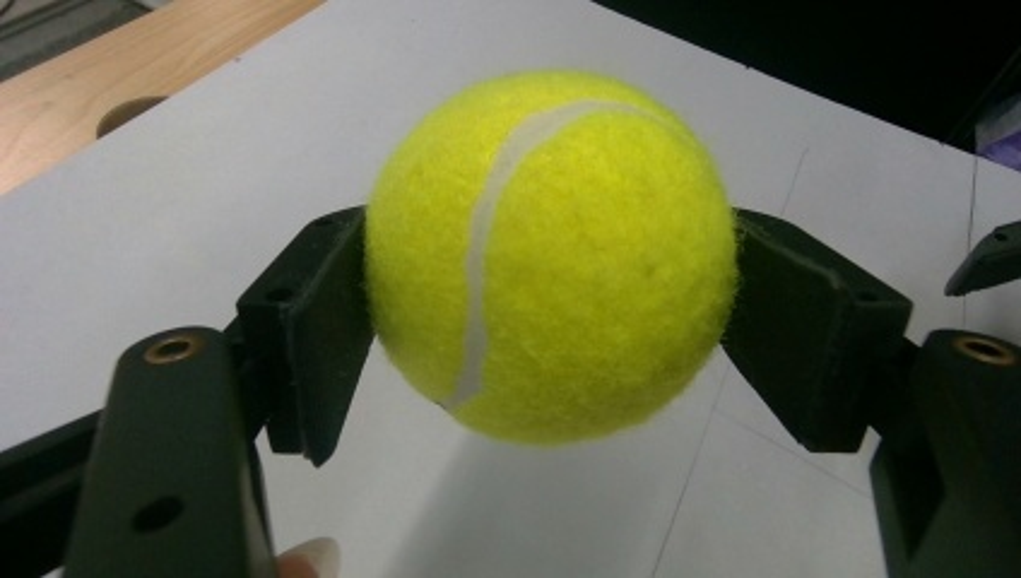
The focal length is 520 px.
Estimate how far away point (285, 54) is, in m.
0.30
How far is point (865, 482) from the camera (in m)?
0.20
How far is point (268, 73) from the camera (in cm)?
28.8
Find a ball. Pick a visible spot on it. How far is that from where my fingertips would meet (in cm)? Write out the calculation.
Where the fingertips would meet: pixel (532, 266), depth ≈ 10.8 cm
Ball: pixel (555, 254), depth ≈ 7.6 cm
Ahead = object depth - fingertip depth = 7.6 - 10.8 = -3.2 cm
Right of the fingertips ≈ 0.2 cm
Down from the fingertips ≈ 0.0 cm
Straight-line distance = sqrt(ahead^2 + right^2 + down^2) = sqrt((-3.2)^2 + 0.2^2 + 0.0^2) = 3.2 cm
